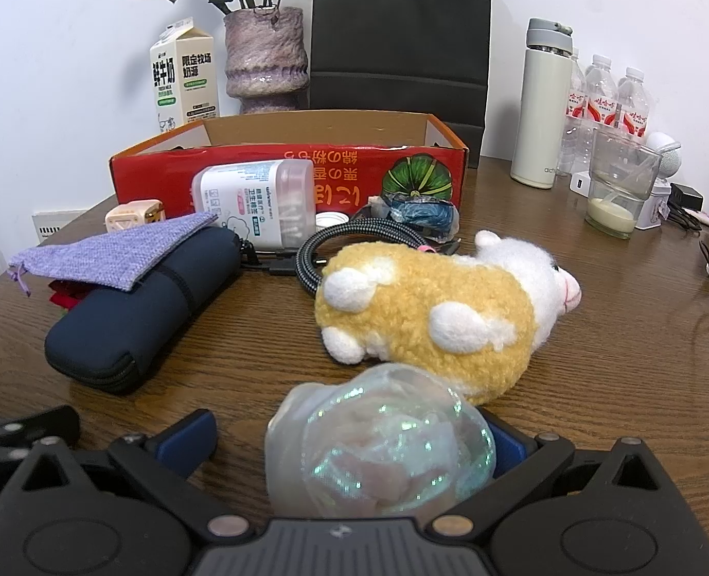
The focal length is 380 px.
Please estimate how far the surface at (273, 366) lies from the surface at (121, 346).
roughly 7.4 centimeters
Could you estimate how far the surface at (69, 455) is from the camera?
roughly 6.2 centimeters
I wonder if the surface at (504, 506) is further away from the camera than the surface at (599, 374).
nope
What's the camera depth reading for the surface at (591, 412)?
roughly 15.4 centimeters
What's the range from the camera to the surface at (121, 346)?
roughly 14.9 centimeters
